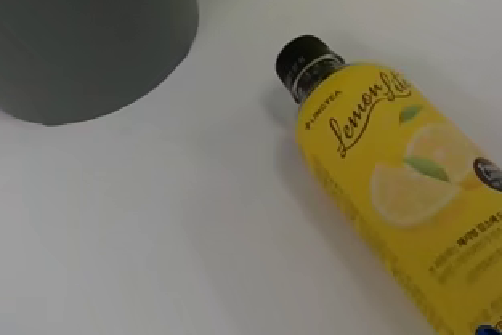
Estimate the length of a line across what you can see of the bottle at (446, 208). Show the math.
True span ~ 5.9 cm
Endpoints: (388, 267), (492, 163)
Span in pixels = sqrt((492 - 388)**2 + (267 - 163)**2) = 147 px
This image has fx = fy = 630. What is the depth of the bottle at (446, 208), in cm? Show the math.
Distance = focal length * true span / span in pixels = 630 * 5.9 / 147 = 25.3 cm
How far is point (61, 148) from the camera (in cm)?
38.0
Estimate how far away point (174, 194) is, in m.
0.344
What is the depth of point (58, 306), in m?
0.318
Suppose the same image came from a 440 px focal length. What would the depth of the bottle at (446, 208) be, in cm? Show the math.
Distance = focal length * true span / span in pixels = 440 * 5.9 / 147 = 17.7 cm
